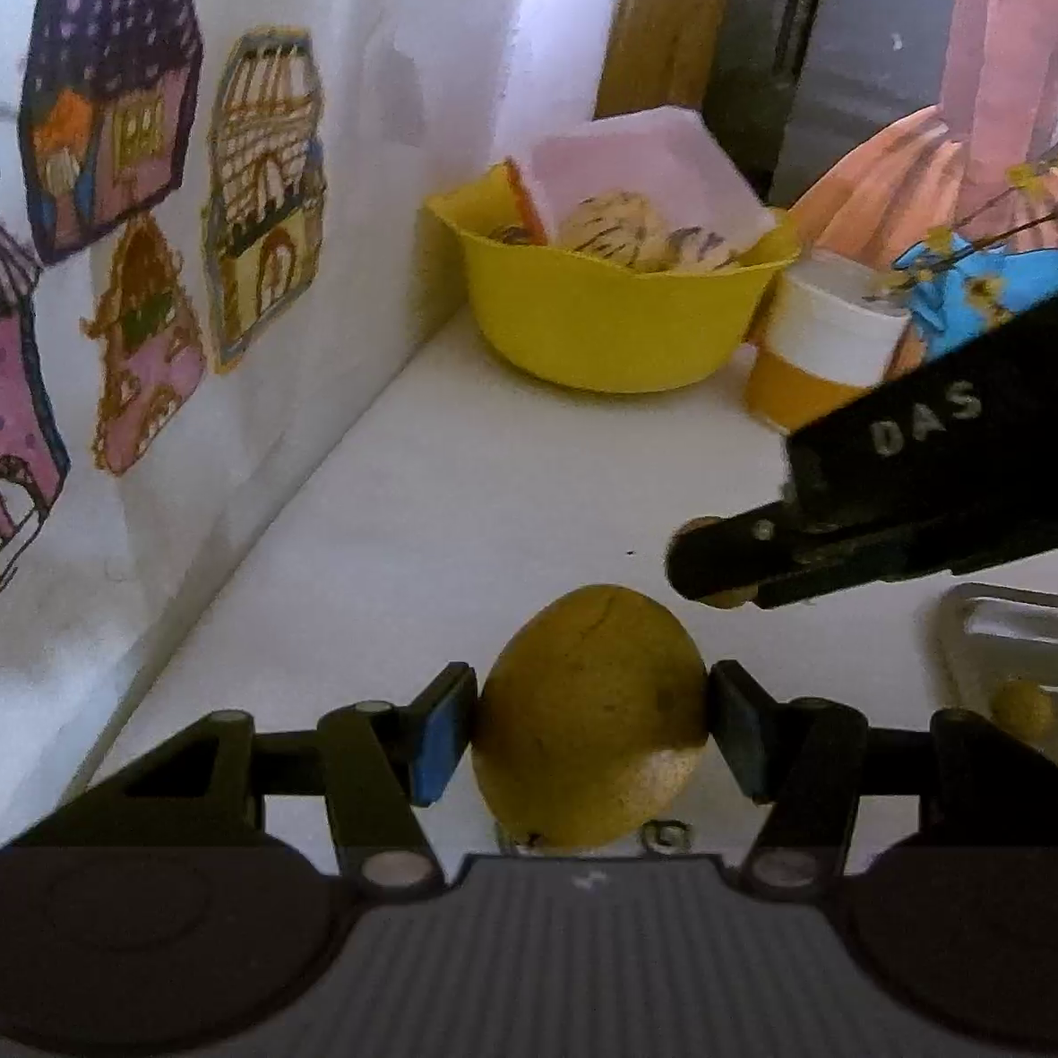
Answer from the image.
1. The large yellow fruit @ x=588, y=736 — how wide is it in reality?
0.058 metres.
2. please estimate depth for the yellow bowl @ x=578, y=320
0.325 metres.
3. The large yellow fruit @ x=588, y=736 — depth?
0.129 metres.
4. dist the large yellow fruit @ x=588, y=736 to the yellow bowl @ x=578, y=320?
0.242 metres.
